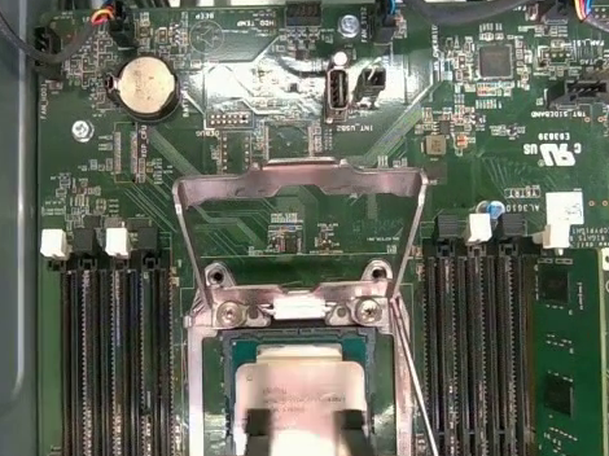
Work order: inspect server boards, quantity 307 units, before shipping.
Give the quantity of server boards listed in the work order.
307 units
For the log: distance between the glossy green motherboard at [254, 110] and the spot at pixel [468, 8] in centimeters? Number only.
8.1
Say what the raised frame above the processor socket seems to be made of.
The raised frame seems to be made of shiny metal.
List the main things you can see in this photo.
Circuit board, processor, socket frame, memory slots, coin cell battery, wires, memory module
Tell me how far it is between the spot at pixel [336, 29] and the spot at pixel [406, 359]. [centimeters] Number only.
11.8
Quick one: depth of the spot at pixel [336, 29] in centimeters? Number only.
18.4
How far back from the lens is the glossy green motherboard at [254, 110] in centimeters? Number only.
18.0
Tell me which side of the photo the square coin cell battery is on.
The battery is round, and it's on the left.
